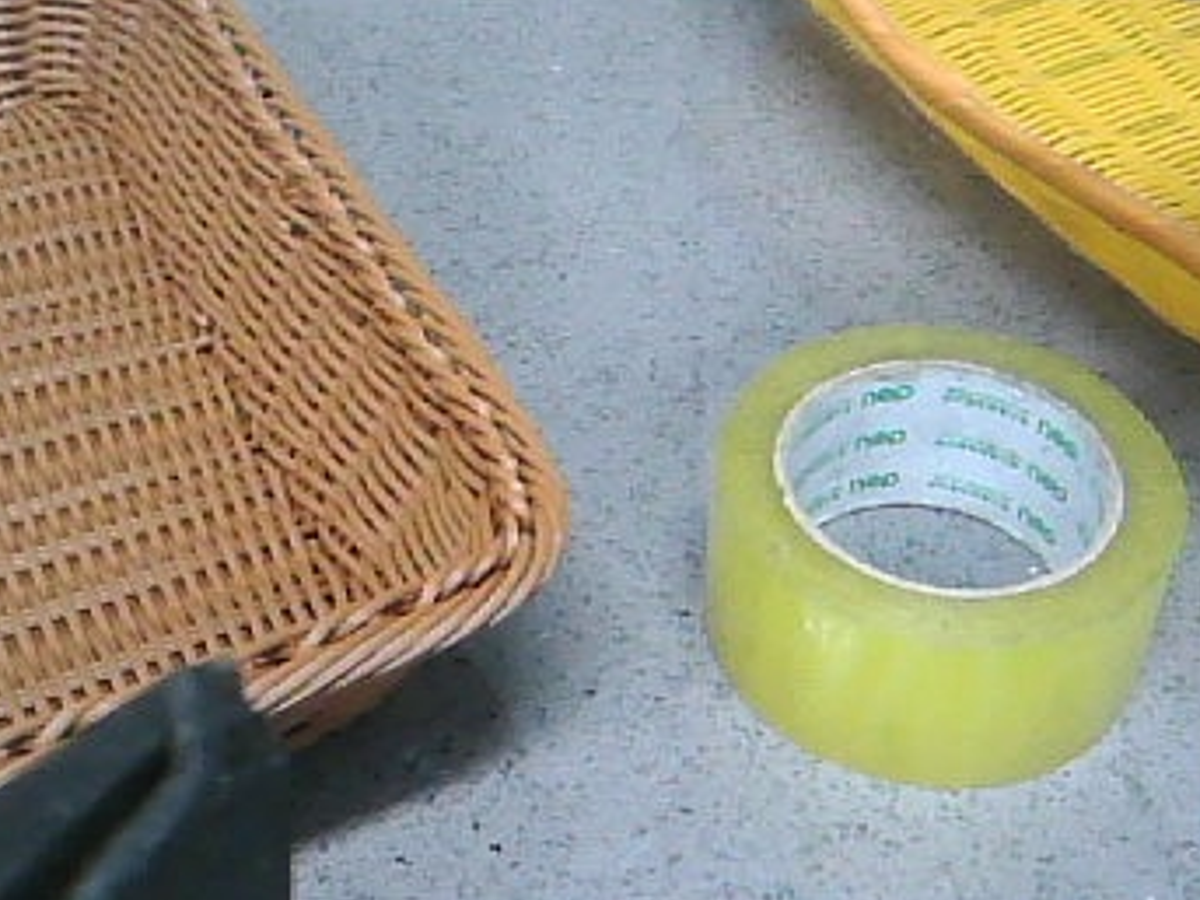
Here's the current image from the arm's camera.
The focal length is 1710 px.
Toward the yellow basket at (1110, 92), the brown basket at (75, 390) must move in the image in this vertical direction: up.
Judged by distance to the camera, the yellow basket at (1110, 92) versus the tape is farther.
The horizontal direction the yellow basket at (1110, 92) must move in the image to reach the brown basket at (75, 390) is left.
With respect to the tape, the yellow basket at (1110, 92) is positioned to the right in the frame.
In image terms, the vertical direction the yellow basket at (1110, 92) must move to reach the tape is down.
